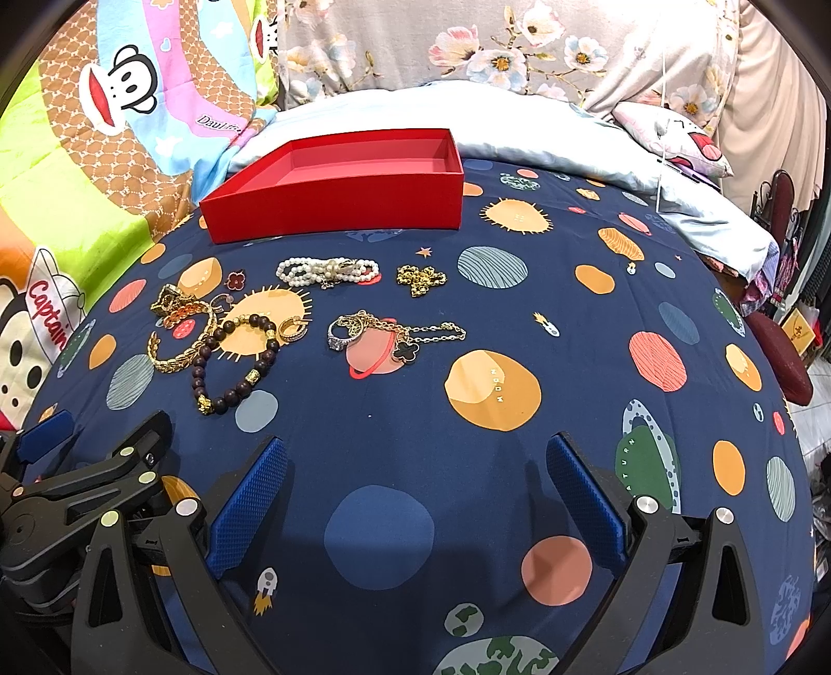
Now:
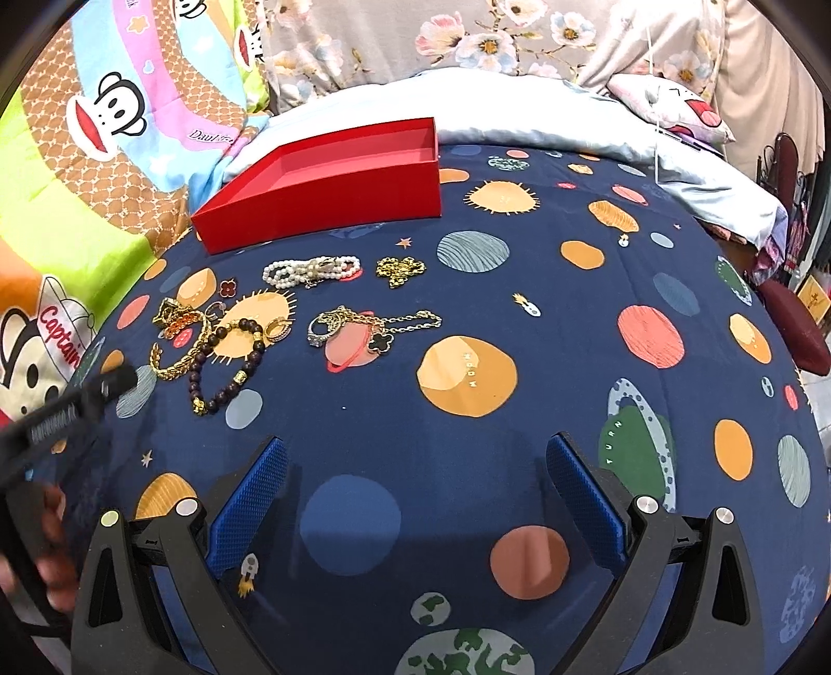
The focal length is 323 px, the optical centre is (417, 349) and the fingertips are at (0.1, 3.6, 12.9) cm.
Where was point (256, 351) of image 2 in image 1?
[270, 350]
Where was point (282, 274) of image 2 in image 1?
[297, 271]
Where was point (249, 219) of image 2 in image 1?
[258, 212]
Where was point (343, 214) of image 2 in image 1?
[359, 216]
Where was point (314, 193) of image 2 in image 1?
[329, 192]
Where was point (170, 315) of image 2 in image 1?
[171, 303]
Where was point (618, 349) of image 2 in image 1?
[630, 372]
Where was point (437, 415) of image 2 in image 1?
[466, 428]
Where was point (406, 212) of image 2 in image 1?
[425, 221]
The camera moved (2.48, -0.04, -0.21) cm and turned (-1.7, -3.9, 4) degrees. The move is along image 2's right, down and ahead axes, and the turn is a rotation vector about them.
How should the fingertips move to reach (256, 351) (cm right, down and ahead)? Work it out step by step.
In image 1: (270, 350)
Lens distortion: too large to triangulate
Depth ≈ 17.4 cm
Right of the camera ≈ -9.5 cm
Down from the camera ≈ 0.1 cm
Offset = (right, down, depth) - fingertips = (-9.5, 0.1, 17.4) - (0.1, 3.6, 12.9) = (-9.6, -3.5, 4.5) cm
Between the fingers? no
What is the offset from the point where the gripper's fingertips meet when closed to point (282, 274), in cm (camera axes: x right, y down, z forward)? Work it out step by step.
In image 1: (297, 271)
Lens distortion: too large to triangulate
Depth ≈ 21.2 cm
Right of the camera ≈ -9.7 cm
Down from the camera ≈ -5.4 cm
Offset = (right, down, depth) - fingertips = (-9.7, -5.4, 21.2) - (0.1, 3.6, 12.9) = (-9.8, -9.0, 8.3) cm
Between the fingers? no
